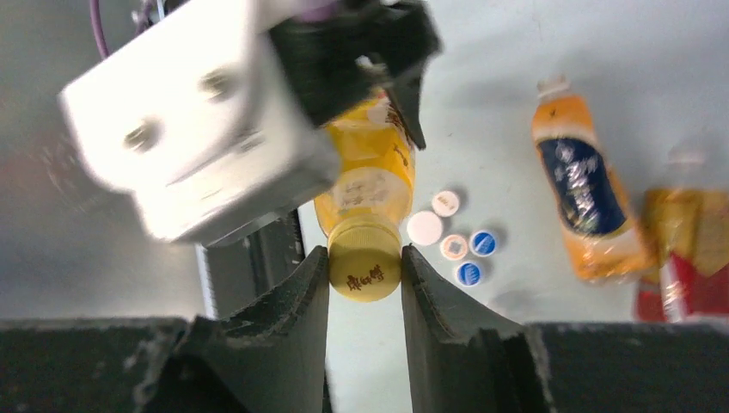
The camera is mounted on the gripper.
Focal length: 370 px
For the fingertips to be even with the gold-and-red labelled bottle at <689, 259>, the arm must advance 9.3 centimeters.
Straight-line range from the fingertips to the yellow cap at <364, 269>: 1.5 centimeters.
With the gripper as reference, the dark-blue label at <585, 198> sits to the right.
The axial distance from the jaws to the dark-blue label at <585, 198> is 14.9 centimeters.
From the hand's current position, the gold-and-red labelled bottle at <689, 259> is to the right.
